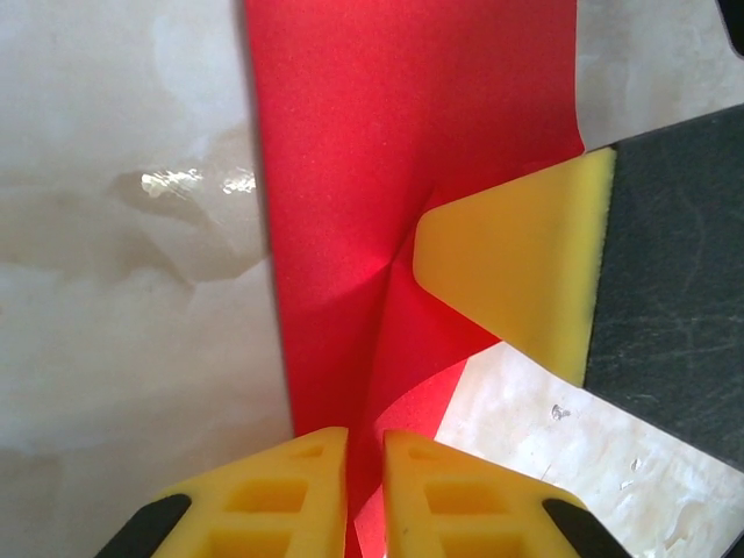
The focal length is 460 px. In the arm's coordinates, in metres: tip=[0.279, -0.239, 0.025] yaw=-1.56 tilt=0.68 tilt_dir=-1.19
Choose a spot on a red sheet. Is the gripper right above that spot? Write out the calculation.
Red sheet: pixel (401, 107)
Going straight down, the gripper lands at: (363, 446)
Error right in the picture ≈ 0.016 m
Error up in the picture ≈ 0.069 m
Picture right, in the arm's axes = (cos(yaw), sin(yaw)) = (cos(-1.56), sin(-1.56)) = (0.011, -1.000)
Picture up, in the arm's axes = (-sin(yaw), cos(yaw)) = (1.000, 0.011)
Move = error right × picture right + error up × picture up = 0.016 × (0.011, -1.000) + 0.069 × (1.000, 0.011) = (0.069, -0.015) m
Target = tip + move = (0.279, -0.239) + (0.069, -0.015) = (0.348, -0.254) m
Distance to move = √(0.069² + (-0.015)²) = 0.071 m
Lined up (within 0.02 m)? 0.071 ≥ 0.02, so no
